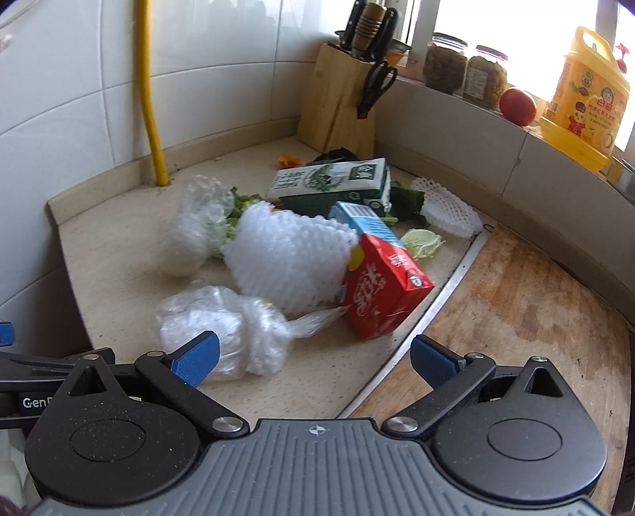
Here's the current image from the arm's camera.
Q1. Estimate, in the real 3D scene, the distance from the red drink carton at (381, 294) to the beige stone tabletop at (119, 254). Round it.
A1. ~30 cm

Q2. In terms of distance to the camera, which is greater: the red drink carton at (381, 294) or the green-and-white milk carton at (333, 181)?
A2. the green-and-white milk carton

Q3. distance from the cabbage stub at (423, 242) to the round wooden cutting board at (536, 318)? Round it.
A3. ~17 cm

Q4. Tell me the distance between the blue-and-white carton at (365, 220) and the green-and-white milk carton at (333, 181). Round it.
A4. ~7 cm

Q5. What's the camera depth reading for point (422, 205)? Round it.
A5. ~39 cm

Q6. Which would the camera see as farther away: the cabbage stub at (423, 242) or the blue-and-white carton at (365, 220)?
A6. the cabbage stub

